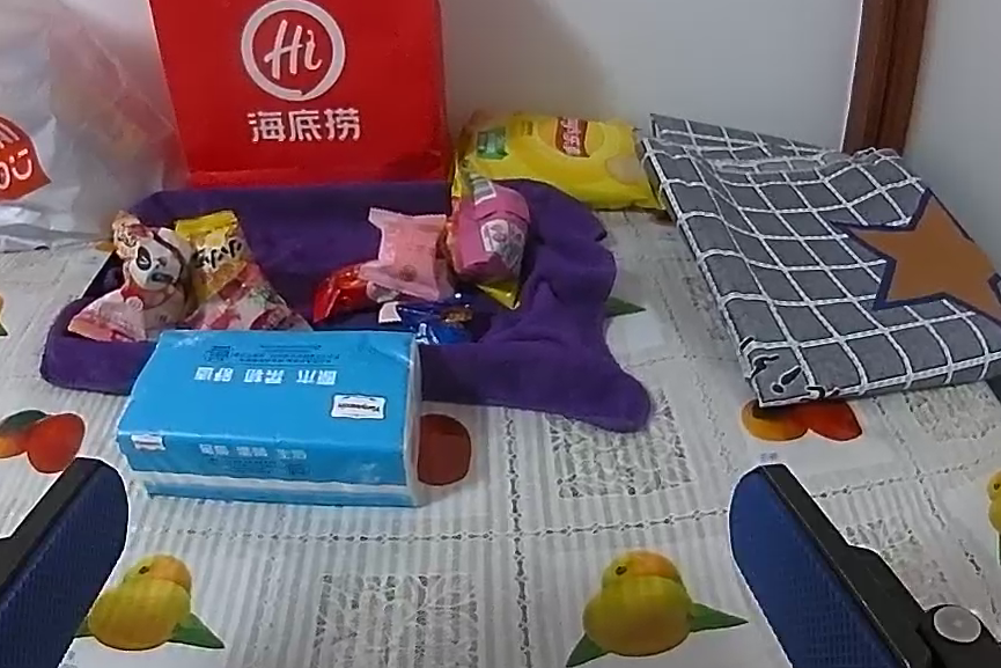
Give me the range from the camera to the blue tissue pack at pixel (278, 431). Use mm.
336mm
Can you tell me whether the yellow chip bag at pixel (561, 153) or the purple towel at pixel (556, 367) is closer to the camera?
the purple towel
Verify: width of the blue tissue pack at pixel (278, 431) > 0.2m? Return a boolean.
false
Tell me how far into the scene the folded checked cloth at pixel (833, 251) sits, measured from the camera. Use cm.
49.9cm
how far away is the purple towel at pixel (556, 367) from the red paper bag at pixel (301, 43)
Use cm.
31.2cm
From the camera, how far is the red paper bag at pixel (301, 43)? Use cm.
52.6cm
